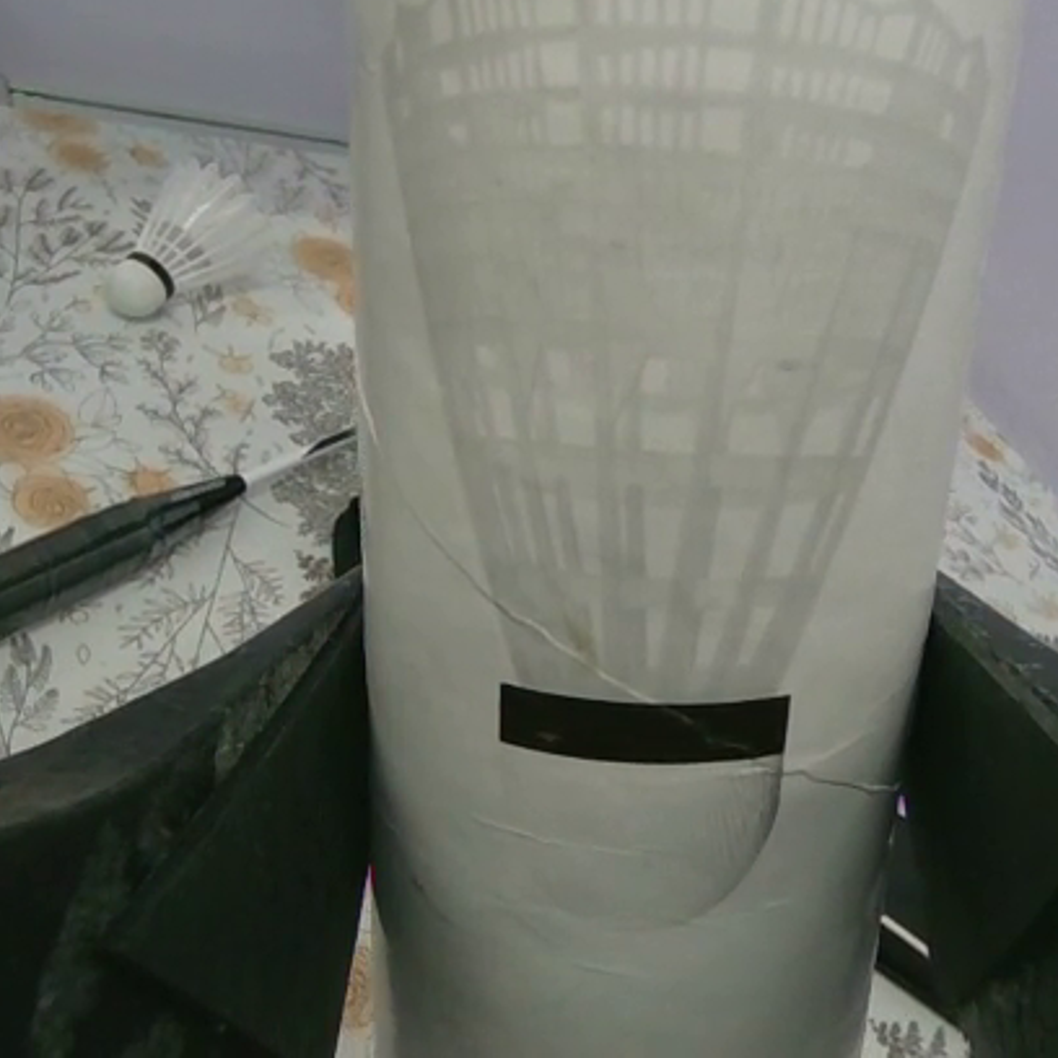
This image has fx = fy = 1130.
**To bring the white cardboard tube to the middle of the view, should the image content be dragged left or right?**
Left

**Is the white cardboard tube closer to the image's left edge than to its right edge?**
No

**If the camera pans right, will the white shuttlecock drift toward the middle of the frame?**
No

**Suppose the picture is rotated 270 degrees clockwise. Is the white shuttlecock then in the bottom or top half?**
Bottom

